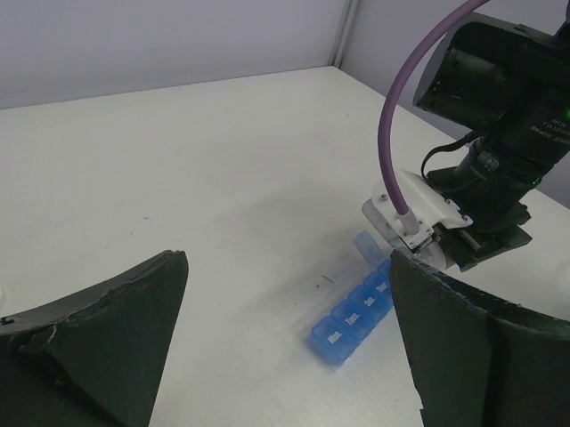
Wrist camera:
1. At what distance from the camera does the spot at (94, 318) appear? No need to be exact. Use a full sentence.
The camera is separated from the spot at (94, 318) by 8 centimetres.
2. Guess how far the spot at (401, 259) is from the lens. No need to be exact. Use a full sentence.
The camera is separated from the spot at (401, 259) by 13 centimetres.
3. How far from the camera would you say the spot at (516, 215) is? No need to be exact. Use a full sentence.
Measured from the camera, the spot at (516, 215) is 30 centimetres away.
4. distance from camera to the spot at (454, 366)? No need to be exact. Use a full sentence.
Measured from the camera, the spot at (454, 366) is 9 centimetres away.
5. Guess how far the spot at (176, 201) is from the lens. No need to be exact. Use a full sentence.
Measured from the camera, the spot at (176, 201) is 42 centimetres away.
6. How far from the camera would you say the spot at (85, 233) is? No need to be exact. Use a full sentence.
In this image, the depth of the spot at (85, 233) is roughly 36 centimetres.
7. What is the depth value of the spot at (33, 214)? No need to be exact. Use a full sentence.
Measured from the camera, the spot at (33, 214) is 37 centimetres away.
